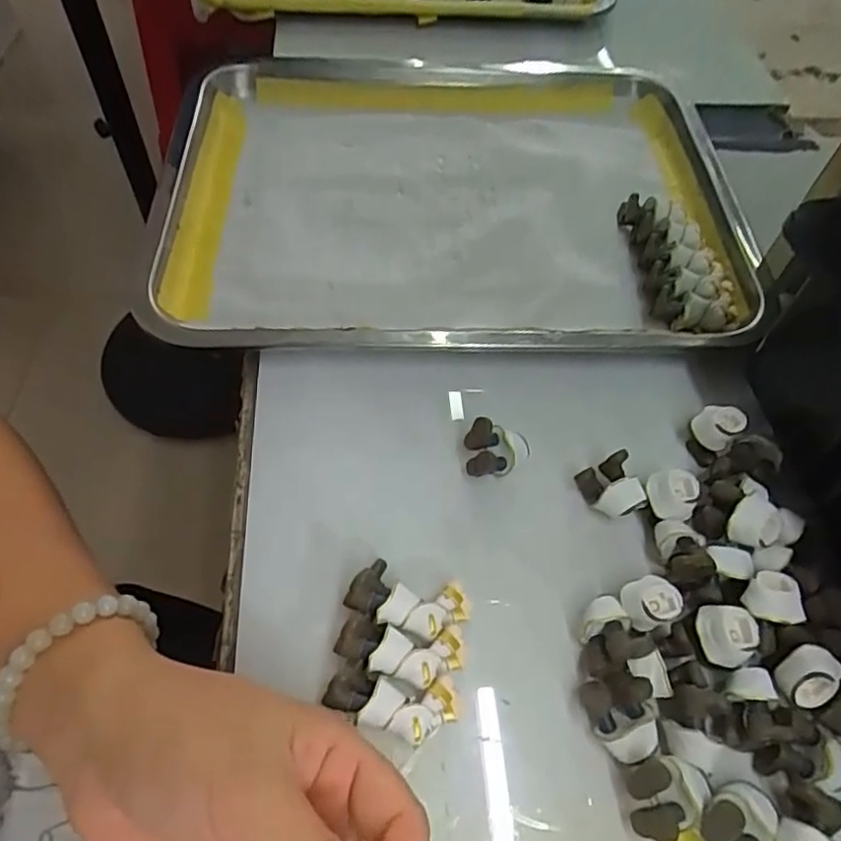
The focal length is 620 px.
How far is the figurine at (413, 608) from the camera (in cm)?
25.1
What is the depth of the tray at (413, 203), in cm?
40.1
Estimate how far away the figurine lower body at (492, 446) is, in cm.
28.8
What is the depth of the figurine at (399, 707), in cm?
23.1
